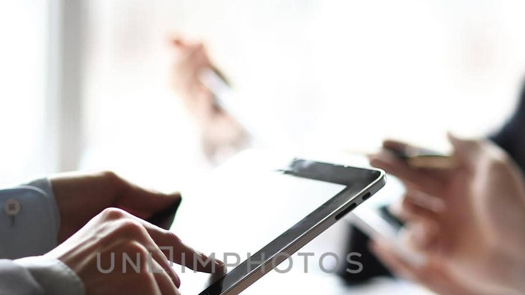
> depth of the tablet computer at (289, 193)
Give it in cm.
approximately 83.0 centimetres
> Please estimate how far the tablet computer at (289, 193) lies from the pen at (414, 156). Give it in cm.
approximately 32.0 centimetres
> With the point at (114, 286) as zero, what's the depth of the point at (29, 246) (cm)?
approximately 14.9 centimetres
> Can you see whether the pen at (414, 156) or the point at (125, 279) is farther from the camera?
the pen at (414, 156)
> Where along the depth axis is the point at (483, 200), counting from the camera (cm)?
approximately 113.0 centimetres
